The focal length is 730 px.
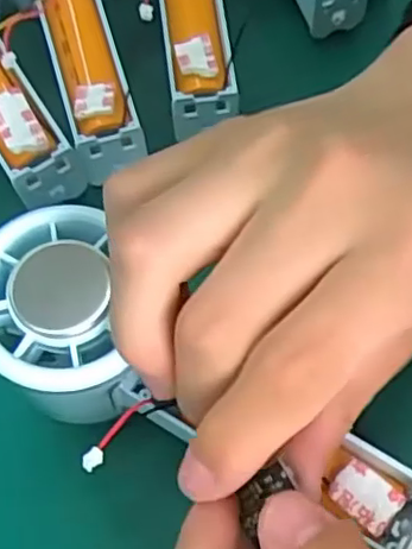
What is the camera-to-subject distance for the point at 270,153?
18.2 centimetres

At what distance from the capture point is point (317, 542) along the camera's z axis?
0.535 feet

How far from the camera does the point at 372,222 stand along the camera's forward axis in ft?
0.56

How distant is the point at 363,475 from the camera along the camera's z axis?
0.21 m

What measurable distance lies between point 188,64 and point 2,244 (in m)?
0.12

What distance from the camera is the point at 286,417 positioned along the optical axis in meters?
0.16

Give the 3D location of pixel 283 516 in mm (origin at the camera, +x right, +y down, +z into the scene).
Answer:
(18, 58, 169)

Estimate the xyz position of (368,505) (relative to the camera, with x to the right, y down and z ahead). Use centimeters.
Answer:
(4.8, 6.8, 20.6)

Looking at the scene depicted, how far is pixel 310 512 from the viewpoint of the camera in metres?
0.17

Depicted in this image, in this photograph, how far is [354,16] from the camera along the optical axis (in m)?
0.33

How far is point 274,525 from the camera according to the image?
167mm

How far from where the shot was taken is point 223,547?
0.17m

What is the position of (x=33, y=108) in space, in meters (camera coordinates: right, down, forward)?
(-0.065, -0.062, 0.283)

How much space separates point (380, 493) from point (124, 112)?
6.73 inches
